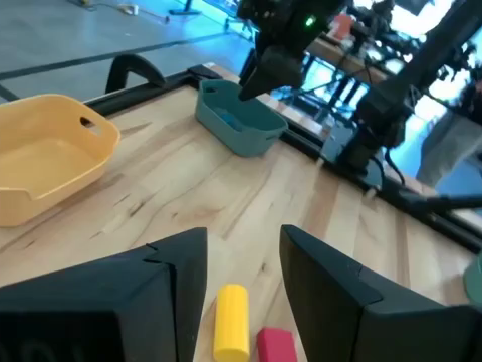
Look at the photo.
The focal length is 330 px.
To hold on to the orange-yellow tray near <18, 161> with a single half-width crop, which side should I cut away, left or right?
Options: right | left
right

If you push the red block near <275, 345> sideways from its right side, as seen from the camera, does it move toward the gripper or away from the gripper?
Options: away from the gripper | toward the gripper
toward the gripper

